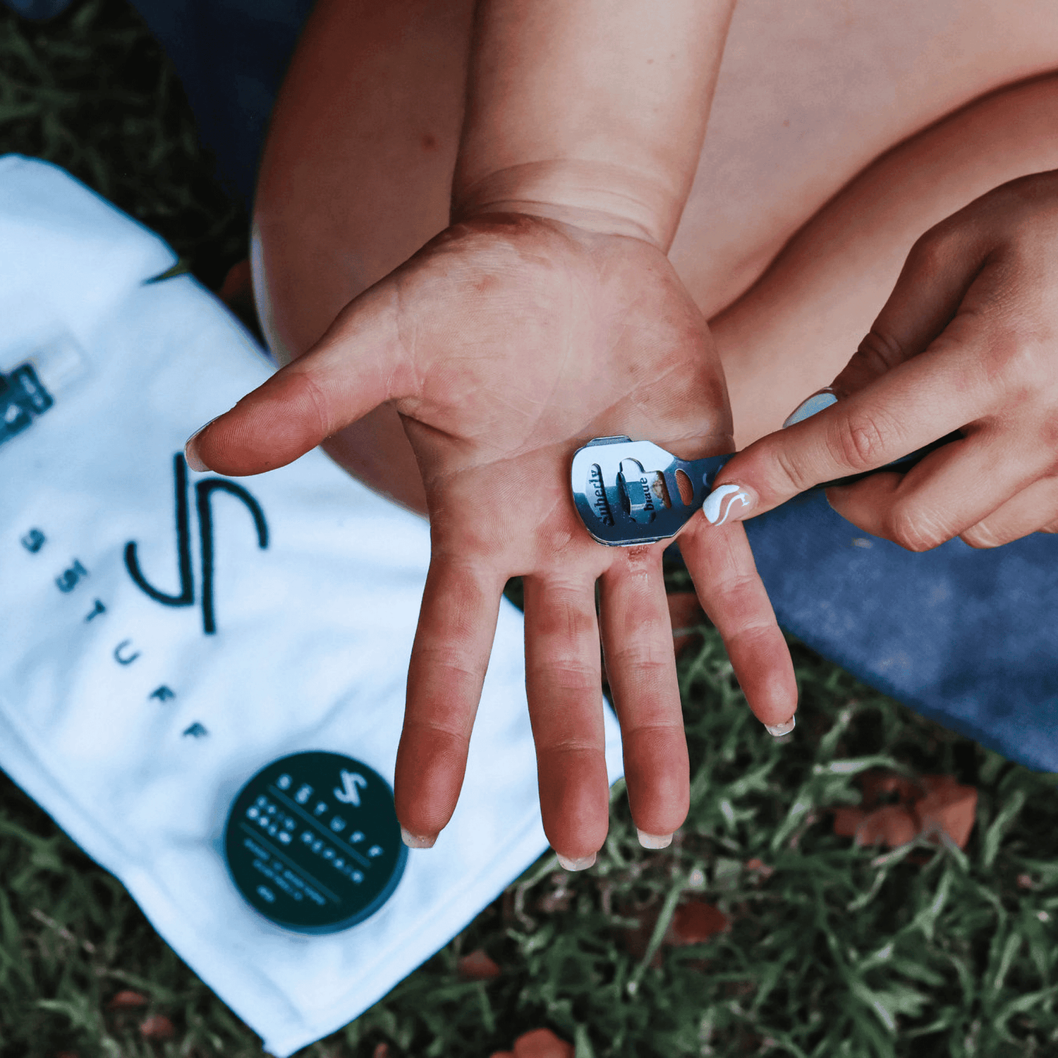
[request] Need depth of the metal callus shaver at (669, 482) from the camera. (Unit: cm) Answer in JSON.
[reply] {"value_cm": 41.3}
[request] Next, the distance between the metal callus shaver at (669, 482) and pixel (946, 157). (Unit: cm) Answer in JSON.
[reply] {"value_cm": 16.9}
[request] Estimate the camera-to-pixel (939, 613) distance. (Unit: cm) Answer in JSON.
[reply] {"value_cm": 54.9}
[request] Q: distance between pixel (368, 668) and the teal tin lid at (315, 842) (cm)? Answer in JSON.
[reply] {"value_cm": 6.8}
